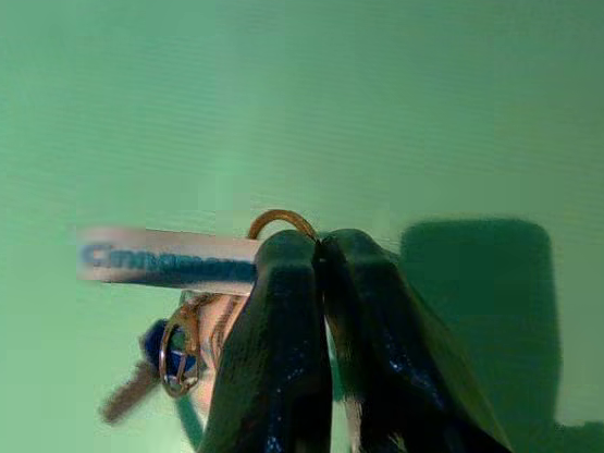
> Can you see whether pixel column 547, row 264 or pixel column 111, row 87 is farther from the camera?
pixel column 111, row 87
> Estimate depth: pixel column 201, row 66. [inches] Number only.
6.8
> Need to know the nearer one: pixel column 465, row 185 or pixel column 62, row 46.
pixel column 465, row 185
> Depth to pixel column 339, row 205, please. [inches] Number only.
5.9
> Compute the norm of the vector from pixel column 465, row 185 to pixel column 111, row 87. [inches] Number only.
5.5
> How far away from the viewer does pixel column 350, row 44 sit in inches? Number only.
6.8
